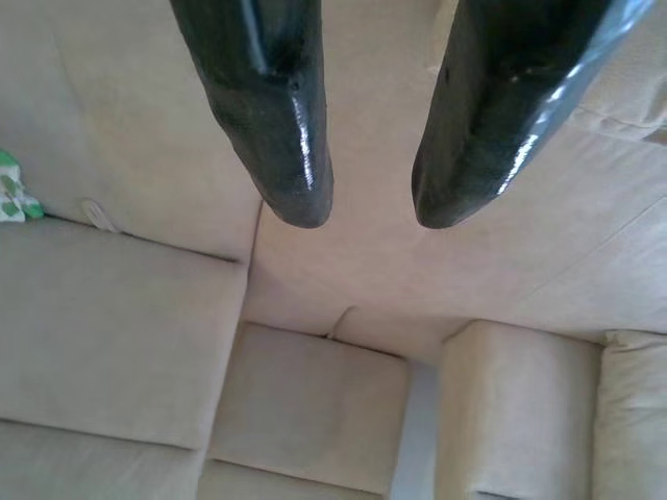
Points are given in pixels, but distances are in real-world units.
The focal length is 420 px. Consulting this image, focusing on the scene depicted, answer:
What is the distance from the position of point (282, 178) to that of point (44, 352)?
1016 millimetres

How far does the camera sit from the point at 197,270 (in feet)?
3.221

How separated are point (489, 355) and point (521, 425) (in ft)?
0.486

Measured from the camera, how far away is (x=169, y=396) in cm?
86.1

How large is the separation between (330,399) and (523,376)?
415 millimetres

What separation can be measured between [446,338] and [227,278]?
54.7 cm

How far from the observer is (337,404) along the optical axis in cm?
91.3

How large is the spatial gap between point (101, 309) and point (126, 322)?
6.2 centimetres

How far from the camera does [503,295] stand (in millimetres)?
879

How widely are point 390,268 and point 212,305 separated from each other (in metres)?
0.403

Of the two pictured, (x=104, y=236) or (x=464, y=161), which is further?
(x=104, y=236)

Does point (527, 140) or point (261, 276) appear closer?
point (527, 140)

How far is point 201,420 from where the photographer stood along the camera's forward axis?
2.818ft

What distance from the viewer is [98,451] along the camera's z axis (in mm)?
839

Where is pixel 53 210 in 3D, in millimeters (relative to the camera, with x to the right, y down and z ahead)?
(-655, -78, 984)

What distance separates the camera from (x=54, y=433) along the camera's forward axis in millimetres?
846

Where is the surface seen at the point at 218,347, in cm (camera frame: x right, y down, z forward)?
(-24.7, 22.0, 90.4)

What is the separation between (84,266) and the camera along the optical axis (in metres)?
0.942

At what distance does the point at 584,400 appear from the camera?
2.950 feet

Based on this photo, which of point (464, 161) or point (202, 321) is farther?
point (202, 321)

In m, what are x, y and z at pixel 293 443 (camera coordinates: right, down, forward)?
(-0.083, 0.407, 0.862)
